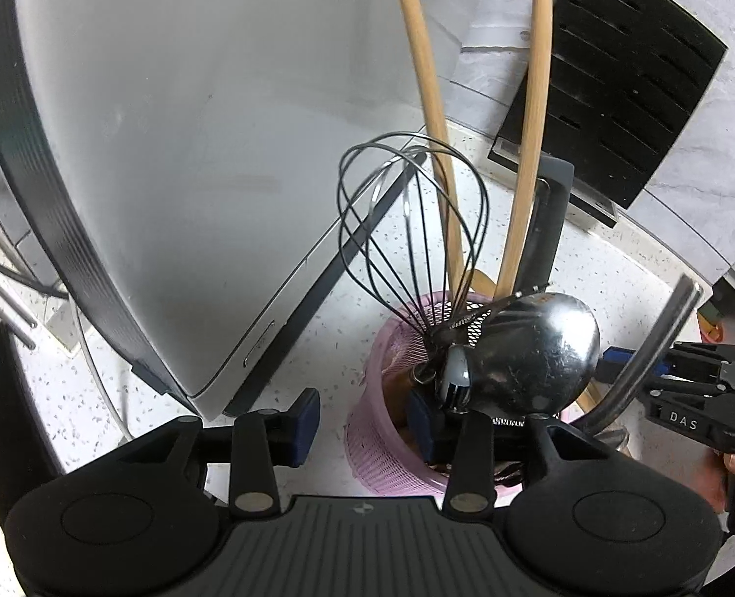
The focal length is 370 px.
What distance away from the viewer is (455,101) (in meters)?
0.334

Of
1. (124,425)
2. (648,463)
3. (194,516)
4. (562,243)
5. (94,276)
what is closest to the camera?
(194,516)

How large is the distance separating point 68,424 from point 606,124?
456 millimetres

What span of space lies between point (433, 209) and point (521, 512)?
0.950ft

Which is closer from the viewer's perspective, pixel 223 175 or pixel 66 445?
pixel 223 175

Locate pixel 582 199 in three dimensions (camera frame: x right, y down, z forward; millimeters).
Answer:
(210, -97, 300)

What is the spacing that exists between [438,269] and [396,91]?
5.50 inches

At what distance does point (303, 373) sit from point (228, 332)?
8.0cm

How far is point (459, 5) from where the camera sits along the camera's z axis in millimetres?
195

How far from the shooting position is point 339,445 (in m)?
0.186

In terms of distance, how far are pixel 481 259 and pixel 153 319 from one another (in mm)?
257

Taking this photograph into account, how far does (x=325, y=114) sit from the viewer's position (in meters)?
0.122

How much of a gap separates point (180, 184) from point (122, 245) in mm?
20

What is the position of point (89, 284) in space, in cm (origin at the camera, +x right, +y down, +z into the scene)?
(-8.3, -0.5, 8.6)

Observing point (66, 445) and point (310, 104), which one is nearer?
point (310, 104)

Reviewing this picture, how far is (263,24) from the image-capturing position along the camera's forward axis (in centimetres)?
6.7

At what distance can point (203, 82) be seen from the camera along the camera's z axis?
0.063m

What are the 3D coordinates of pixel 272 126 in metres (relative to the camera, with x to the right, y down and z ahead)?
(-0.028, -0.051, 0.097)

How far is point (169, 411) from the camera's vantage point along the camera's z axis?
17.6cm

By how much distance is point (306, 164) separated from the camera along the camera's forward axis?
5.17 inches

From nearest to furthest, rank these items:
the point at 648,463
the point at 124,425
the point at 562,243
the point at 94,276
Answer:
the point at 94,276 < the point at 124,425 < the point at 648,463 < the point at 562,243

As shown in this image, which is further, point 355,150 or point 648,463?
point 648,463

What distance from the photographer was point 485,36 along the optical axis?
0.266 meters
